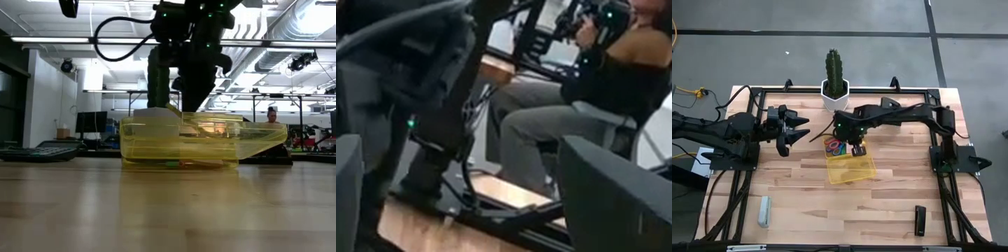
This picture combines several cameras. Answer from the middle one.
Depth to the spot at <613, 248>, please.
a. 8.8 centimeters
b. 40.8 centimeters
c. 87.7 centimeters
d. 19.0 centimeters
a
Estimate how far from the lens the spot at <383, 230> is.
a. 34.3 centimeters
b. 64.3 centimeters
b
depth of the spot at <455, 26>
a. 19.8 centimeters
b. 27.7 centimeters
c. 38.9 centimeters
b
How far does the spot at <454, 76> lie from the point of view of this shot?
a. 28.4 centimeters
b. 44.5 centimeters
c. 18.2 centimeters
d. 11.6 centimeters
a
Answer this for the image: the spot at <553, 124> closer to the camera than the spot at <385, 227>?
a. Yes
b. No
b
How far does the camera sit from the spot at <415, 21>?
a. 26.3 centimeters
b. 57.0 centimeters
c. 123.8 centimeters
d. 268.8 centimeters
a
